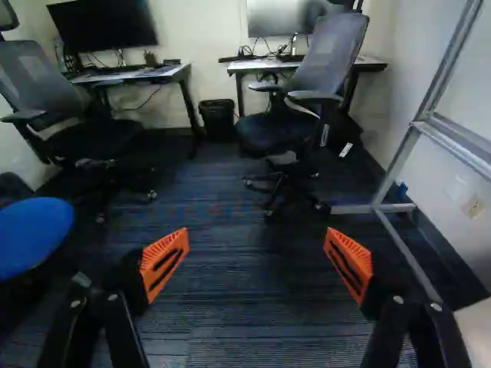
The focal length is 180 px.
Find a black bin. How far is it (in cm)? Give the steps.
Location: (217, 119)
Edge pixels: (216, 100), (216, 142)
Span in pixels = 142 - 100 = 42 px
Actual span ≈ 44.9 cm
Depth = focal length * actual span / span in pixels = 180 * 44.9 / 42 = 192.4 cm
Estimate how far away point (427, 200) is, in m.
1.099
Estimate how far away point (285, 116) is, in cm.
117.1
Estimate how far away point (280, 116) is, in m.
1.185
